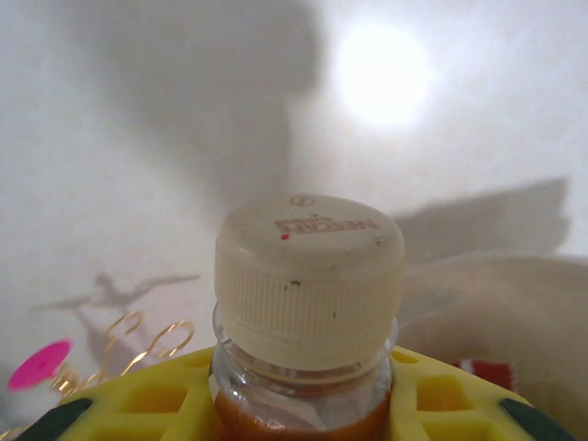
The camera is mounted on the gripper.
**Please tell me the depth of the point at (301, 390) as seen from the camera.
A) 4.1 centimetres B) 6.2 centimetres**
B

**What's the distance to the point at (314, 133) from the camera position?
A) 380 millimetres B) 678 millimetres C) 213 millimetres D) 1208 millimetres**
A

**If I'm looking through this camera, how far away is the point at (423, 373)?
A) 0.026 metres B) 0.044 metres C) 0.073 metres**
C

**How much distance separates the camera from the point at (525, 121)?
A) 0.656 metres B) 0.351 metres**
B

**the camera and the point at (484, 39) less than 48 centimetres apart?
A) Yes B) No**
A

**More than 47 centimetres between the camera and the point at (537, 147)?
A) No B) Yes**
A

